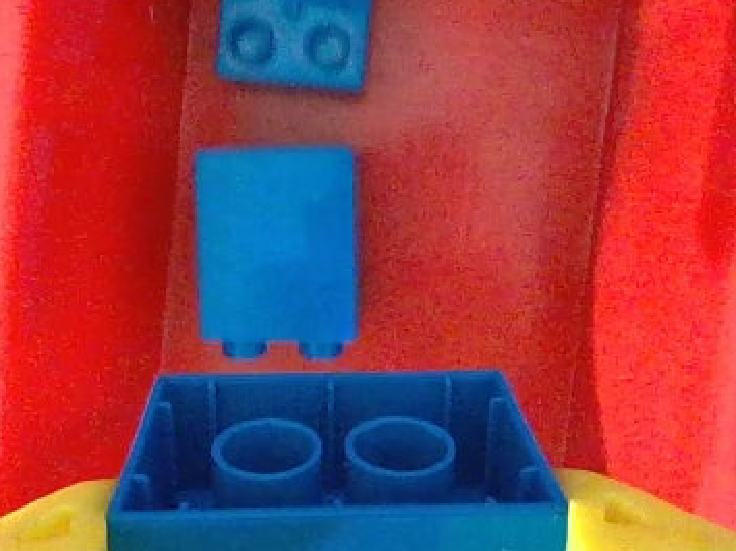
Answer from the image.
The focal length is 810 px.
Q: Which lies at a shorter distance from the camera: the spot at 631,125 or the blue studded brick at 341,520? Tell me briefly.
A: Closer: the blue studded brick at 341,520
Q: Could you work out the distance between the spot at 473,117 and the blue studded brick at 341,520? Tell me briefly.
A: roughly 12.5cm
Q: Pick the farther one: the spot at 376,295 or the spot at 685,442. Answer in a sentence.
A: The spot at 376,295 is deeper.
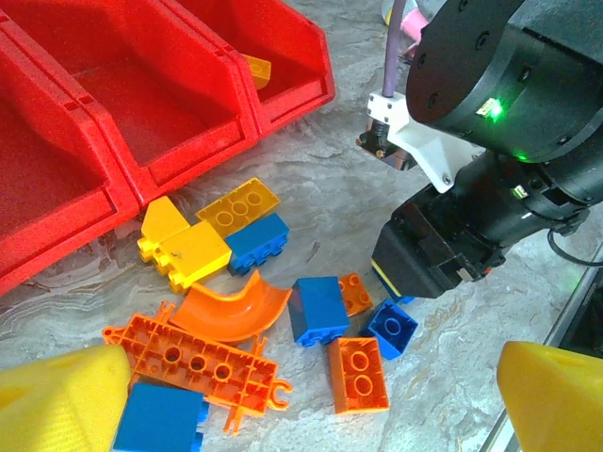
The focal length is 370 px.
Q: Which lies at a shorter distance from the camera: the spot at 502,338 or the holed flat plate at 193,358? Tell me briefly.
A: Closer: the holed flat plate at 193,358
Q: Could you work out the distance between the holed flat plate at 193,358 and the blue block at 161,418? Tell me briefly.
A: roughly 3.7cm
Q: Pick the farther one: the spot at 318,57 or the blue block at 161,418. Answer in a sentence.
A: The spot at 318,57 is deeper.
